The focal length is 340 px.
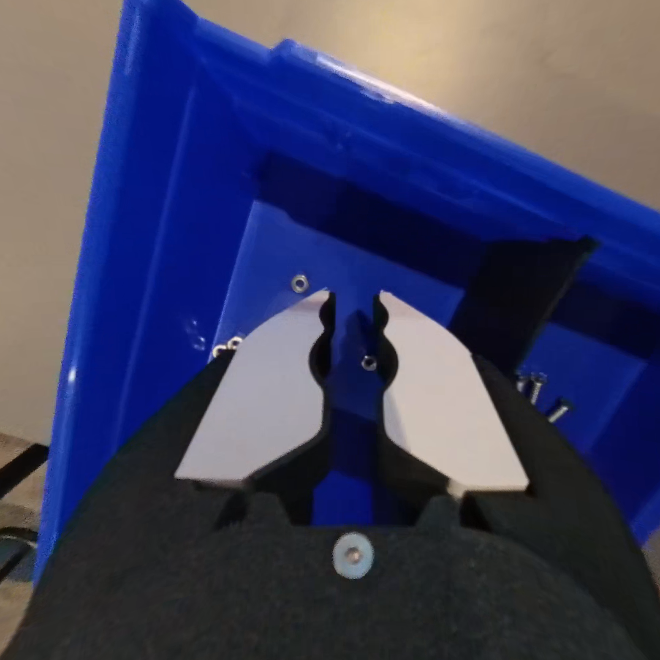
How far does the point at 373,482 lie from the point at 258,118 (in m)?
0.225

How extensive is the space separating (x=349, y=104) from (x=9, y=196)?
8.02 inches

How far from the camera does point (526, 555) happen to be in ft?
0.160

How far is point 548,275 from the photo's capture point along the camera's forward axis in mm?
122

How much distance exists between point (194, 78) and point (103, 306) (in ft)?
0.239

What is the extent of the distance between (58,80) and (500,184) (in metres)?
0.214

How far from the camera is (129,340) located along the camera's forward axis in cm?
13.0

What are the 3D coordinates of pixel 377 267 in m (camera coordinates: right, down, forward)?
(0.028, -0.036, 0.192)

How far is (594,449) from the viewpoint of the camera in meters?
0.221

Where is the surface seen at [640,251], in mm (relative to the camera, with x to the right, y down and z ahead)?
(106, -27, 107)

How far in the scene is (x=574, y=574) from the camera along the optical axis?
0.050m

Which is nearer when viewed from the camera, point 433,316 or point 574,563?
point 574,563

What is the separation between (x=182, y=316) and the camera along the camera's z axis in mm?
162

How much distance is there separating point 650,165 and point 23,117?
1.077 ft

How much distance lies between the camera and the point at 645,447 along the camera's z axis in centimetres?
19.0

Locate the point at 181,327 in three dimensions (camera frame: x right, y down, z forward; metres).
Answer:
(-0.069, -0.002, 0.166)

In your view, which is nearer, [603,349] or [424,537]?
[424,537]

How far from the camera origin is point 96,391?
0.404ft

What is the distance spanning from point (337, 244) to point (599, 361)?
0.593 feet

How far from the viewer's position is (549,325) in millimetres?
198
